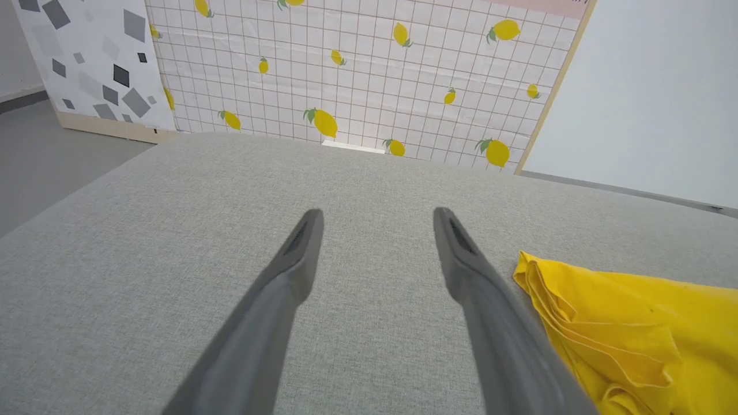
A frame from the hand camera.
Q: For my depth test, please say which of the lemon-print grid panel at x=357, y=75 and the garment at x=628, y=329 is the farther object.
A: the lemon-print grid panel
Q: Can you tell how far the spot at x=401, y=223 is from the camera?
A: Approximately 302 millimeters.
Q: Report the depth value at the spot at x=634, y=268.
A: Somewhere near 288 millimeters.
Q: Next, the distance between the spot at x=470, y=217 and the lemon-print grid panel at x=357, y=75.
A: Straight line: 680 millimeters.
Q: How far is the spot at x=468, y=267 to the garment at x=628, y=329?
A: Looks like 206 millimeters.
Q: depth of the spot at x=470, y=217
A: Its depth is about 329 millimeters.
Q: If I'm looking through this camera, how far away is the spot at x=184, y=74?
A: It's roughly 920 millimeters from the lens.
